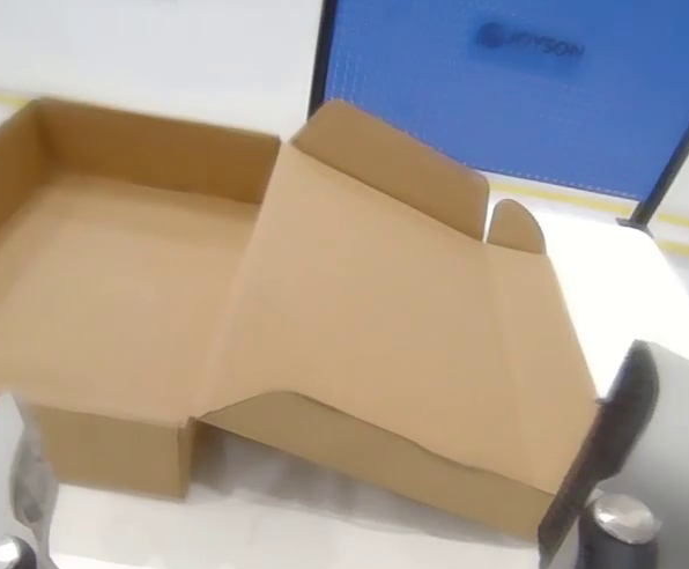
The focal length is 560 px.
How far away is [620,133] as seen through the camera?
2417 mm

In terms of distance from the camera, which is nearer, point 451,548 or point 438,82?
point 451,548

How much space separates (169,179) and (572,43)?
83.41 inches

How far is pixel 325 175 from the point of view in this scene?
0.483m

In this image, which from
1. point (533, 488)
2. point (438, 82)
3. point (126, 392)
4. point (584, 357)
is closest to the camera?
point (533, 488)

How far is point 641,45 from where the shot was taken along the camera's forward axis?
2.214 m

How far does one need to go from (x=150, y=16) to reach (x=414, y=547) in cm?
235.2

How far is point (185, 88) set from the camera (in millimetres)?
2349

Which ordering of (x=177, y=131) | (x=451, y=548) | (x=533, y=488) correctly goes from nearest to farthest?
(x=533, y=488) < (x=451, y=548) < (x=177, y=131)

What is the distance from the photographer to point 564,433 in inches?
14.27

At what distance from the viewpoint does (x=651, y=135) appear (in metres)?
2.423

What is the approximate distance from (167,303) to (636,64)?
238.6cm

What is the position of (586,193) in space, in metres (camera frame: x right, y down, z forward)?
(1.082, -0.398, 2.599)

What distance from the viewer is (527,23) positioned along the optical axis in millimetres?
2173

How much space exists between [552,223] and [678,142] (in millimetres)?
2236

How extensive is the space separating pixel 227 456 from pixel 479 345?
0.194 m

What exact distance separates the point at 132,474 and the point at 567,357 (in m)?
0.326

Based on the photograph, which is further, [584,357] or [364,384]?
[584,357]

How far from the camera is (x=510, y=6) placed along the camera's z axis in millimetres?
2144

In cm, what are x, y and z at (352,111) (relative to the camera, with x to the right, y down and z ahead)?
(0.5, -14.4, 49.8)

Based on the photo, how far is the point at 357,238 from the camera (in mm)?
431

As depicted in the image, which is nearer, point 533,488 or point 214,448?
point 533,488

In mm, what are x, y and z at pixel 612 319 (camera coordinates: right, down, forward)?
(232, 32, 490)
